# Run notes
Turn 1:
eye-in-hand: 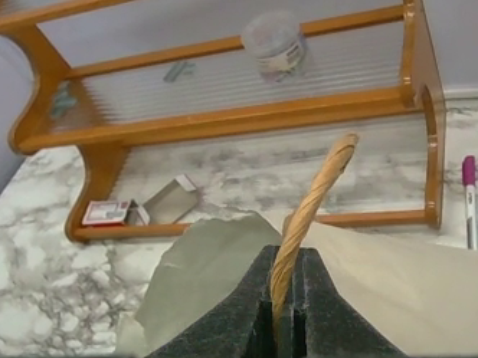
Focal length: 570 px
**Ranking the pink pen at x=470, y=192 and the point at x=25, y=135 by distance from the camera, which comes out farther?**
The point at x=25, y=135 is deeper.

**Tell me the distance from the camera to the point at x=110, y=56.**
Maybe 884 mm.

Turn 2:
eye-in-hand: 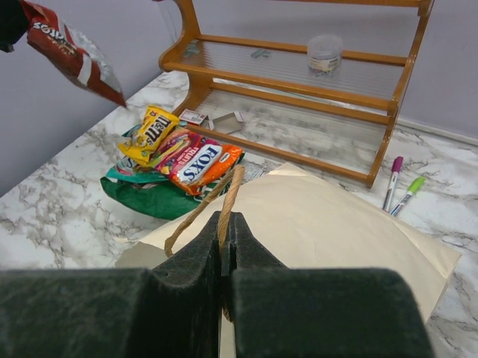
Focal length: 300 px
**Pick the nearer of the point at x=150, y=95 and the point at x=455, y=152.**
It looks like the point at x=455, y=152 is nearer.

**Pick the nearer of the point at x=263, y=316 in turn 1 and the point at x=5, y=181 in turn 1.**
The closer one is the point at x=263, y=316 in turn 1.

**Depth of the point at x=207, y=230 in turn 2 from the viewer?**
Its depth is about 112 mm.

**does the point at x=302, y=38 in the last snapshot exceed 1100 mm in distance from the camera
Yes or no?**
No

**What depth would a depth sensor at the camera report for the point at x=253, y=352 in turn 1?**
Around 81 mm.

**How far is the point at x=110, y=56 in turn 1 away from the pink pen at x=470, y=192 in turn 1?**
Approximately 568 mm.

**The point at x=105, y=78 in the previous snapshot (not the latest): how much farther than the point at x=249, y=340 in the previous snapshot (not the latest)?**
670 mm behind.

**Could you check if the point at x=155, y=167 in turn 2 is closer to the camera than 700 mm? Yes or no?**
Yes

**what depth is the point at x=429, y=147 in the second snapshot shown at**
I'd estimate 581 mm.

